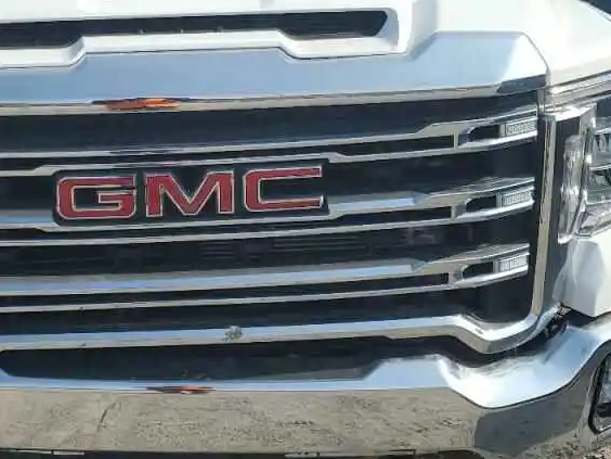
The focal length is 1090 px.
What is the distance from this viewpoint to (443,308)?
2351 millimetres

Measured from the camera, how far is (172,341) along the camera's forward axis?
2.24m

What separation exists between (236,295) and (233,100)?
1.35ft

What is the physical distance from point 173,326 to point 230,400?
0.63 ft

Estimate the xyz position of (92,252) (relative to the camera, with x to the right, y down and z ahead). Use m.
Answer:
(-0.44, 0.05, 2.21)

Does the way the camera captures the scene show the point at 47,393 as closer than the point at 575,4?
Yes

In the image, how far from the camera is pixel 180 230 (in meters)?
2.18

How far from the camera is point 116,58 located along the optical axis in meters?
2.10

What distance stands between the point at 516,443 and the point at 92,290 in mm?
944

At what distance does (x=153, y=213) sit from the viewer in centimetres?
215

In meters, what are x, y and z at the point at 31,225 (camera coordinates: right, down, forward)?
(-0.54, -0.01, 2.12)

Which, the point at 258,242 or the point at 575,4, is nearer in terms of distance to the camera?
the point at 258,242

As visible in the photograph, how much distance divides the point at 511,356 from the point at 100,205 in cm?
94

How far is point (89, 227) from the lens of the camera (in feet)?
7.02

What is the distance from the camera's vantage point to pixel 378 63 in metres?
2.19

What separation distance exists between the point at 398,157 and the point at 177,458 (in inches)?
31.6

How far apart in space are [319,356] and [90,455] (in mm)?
523

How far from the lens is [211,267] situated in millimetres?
2243

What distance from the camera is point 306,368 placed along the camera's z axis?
90.1 inches

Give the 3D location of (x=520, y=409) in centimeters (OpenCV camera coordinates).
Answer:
(44, 37, 235)

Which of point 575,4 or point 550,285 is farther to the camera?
point 575,4
